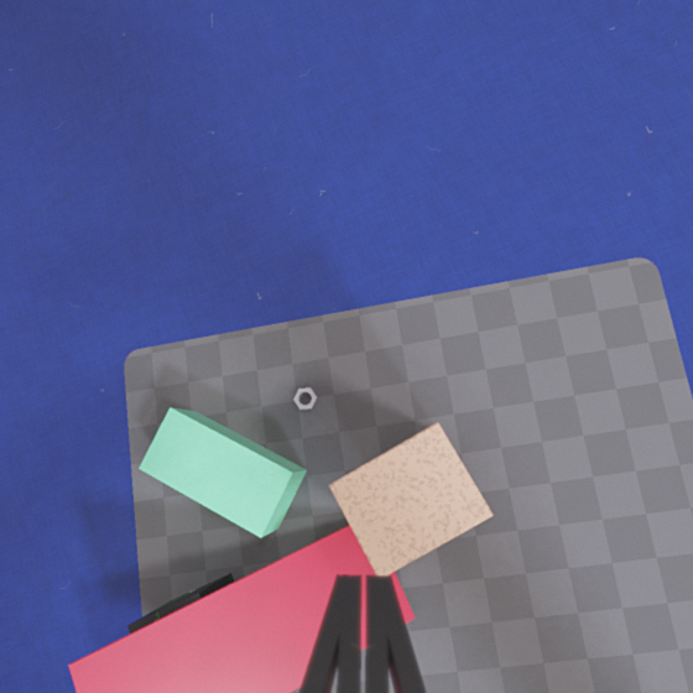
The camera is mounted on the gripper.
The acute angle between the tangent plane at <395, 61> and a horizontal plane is 0 deg.
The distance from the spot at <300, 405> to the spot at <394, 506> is 18.9 centimeters.
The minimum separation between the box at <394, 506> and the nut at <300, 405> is 6.4 centimeters.
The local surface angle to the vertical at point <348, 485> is 89 deg.
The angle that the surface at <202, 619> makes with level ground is 28 deg.
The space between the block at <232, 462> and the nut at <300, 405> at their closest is 4.0 centimeters.
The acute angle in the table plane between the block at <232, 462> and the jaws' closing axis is 25 deg.
